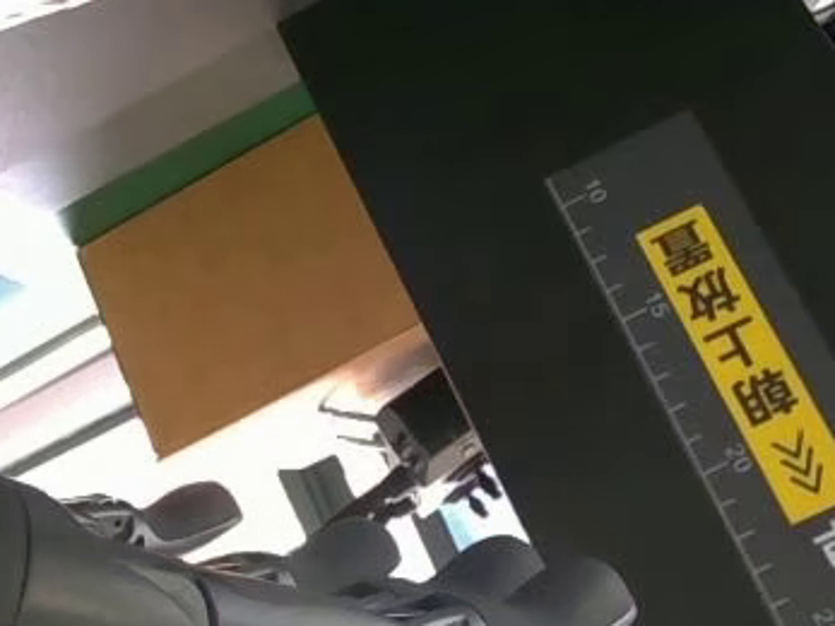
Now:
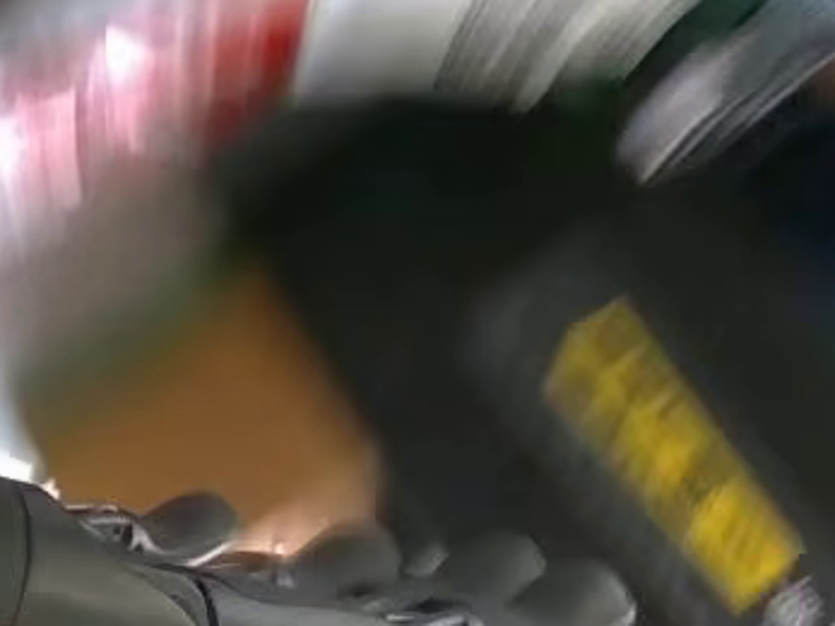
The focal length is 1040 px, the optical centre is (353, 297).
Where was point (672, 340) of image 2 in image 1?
[763, 237]
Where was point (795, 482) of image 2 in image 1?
out of view
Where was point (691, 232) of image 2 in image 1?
[808, 119]
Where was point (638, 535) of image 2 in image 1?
[689, 441]
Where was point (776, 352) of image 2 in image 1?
out of view
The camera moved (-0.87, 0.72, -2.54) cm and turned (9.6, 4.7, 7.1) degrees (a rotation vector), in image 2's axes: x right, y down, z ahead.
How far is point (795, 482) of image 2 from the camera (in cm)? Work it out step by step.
Same point in image 1: out of view, so can't triangulate
Depth ≈ 32.8 cm
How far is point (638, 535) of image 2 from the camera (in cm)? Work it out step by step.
Same point in image 1: (689, 441)
Lens distortion: small
With the camera's turn undone = (689, 441) rotated by (-9.6, -4.7, -7.1) degrees = (633, 580)
Disparity in y = 580 - 535 = 45 px
Pixels from centre = 580 - 297 = 283 px
Depth = (focal length * move down - pixels from centre * move ahead) / disparity = (1040 * 0.72 - 283 * (-2.54)) / 45 = (748.8 - (-718.82)) / 45 = 1467.62 / 45 = 32.6 cm
